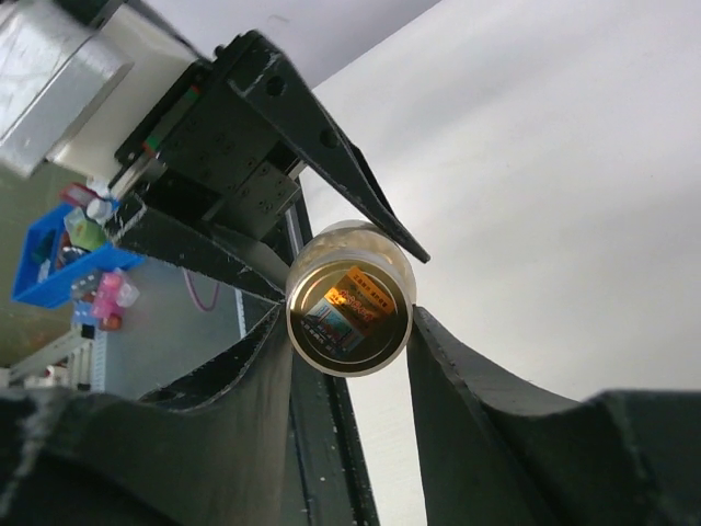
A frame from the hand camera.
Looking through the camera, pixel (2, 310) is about 1.205 m away.
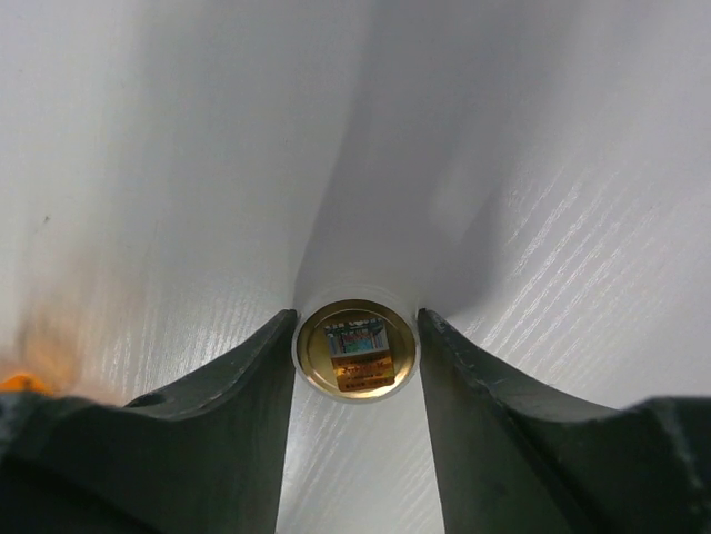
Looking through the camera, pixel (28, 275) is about 0.156 m away.
